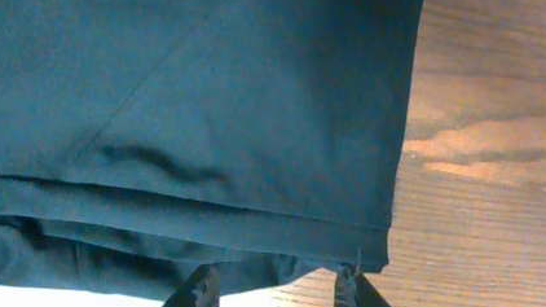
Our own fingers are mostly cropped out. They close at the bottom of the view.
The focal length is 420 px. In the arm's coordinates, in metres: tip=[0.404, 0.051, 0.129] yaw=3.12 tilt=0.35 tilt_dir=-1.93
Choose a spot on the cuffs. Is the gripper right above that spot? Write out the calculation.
Cuffs: pixel (258, 106)
Where the gripper would land: (250, 184)
Offset right in the picture ≈ 0.004 m
Offset up in the picture ≈ 0.041 m
Picture right, in the arm's axes = (cos(yaw), sin(yaw)) = (cos(3.12), sin(3.12)) = (-1.000, 0.022)
Picture up, in the arm's axes = (-sin(yaw), cos(yaw)) = (-0.022, -1.000)
Move = offset right × picture right + offset up × picture up = 0.004 × (-1.000, 0.022) + 0.041 × (-0.022, -1.000) = (-0.005, -0.041) m
New position = tip + move = (0.404, 0.051) + (-0.005, -0.041) = (0.399, 0.010) m
Length of the move = √((-0.005)² + (-0.041)²) = 0.041 m
Lined up (within 0.02 m)? 0.041 ≥ 0.02, so no
